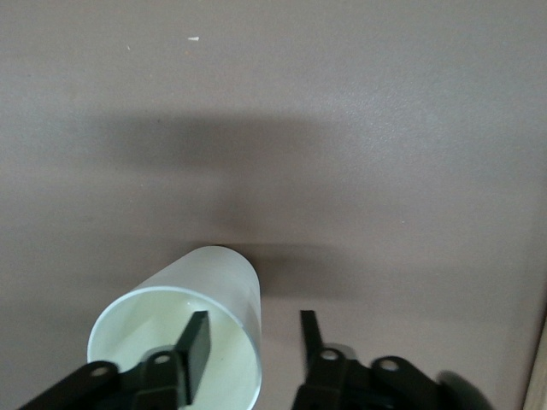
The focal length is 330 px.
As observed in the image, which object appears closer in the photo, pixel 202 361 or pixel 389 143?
pixel 202 361

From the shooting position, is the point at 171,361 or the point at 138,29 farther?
the point at 138,29

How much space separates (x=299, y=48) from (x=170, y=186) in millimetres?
112

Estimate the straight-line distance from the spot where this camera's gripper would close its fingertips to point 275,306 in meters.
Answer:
0.055

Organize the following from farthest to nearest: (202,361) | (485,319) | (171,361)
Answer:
(485,319)
(202,361)
(171,361)

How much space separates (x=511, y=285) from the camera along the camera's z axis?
20.4cm

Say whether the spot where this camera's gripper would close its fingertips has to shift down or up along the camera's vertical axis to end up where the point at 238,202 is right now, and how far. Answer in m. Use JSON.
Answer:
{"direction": "up", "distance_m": 0.062}

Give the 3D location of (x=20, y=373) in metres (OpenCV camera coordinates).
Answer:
(-0.188, 0.123, 0.242)

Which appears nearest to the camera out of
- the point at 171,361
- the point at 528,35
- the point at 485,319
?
the point at 171,361

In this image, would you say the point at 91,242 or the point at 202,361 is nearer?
the point at 202,361

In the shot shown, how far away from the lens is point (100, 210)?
0.212m

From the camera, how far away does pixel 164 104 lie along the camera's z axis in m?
0.196

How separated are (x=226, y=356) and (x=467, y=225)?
16.0 centimetres

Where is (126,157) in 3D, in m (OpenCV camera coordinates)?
(-0.092, -0.030, 0.204)

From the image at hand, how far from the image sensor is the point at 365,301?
21.3 centimetres

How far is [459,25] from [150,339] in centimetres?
23.8

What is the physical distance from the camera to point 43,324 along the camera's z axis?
0.232 metres

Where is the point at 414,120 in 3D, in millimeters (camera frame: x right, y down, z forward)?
(80, -49, 188)

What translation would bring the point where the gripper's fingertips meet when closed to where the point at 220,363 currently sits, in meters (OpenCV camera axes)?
(-0.019, 0.026, 0.016)

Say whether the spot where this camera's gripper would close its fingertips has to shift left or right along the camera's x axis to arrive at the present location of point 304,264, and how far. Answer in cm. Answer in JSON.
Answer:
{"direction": "right", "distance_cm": 2.9}

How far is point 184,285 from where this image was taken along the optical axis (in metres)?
0.132

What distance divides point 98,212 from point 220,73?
0.117 metres

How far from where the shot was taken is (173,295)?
0.672 feet

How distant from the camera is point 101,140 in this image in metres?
0.203

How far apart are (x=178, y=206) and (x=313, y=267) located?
9.4cm

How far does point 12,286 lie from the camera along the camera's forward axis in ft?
0.747

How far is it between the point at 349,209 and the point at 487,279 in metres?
0.098
